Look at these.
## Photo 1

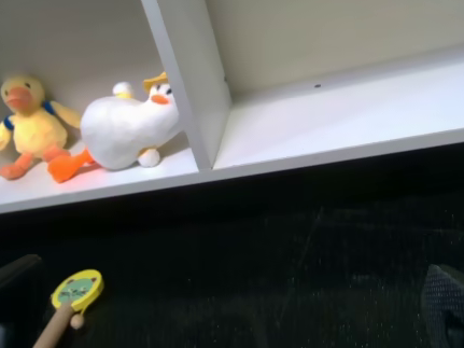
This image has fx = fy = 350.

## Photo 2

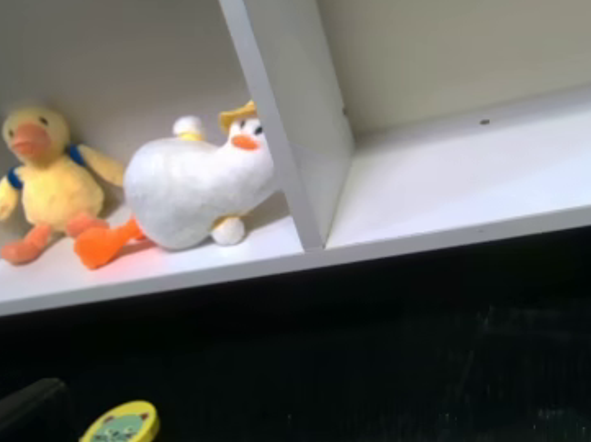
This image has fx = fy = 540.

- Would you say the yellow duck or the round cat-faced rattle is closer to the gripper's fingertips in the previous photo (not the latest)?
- the round cat-faced rattle
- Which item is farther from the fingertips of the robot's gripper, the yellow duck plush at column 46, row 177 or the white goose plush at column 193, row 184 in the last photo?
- the yellow duck plush
